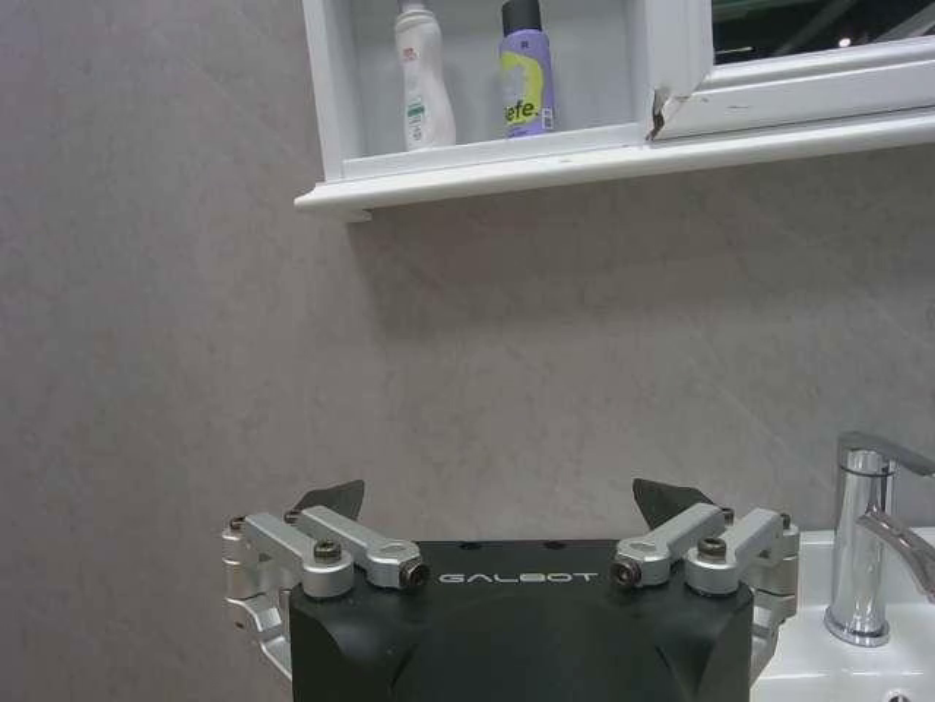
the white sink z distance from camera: 502 millimetres
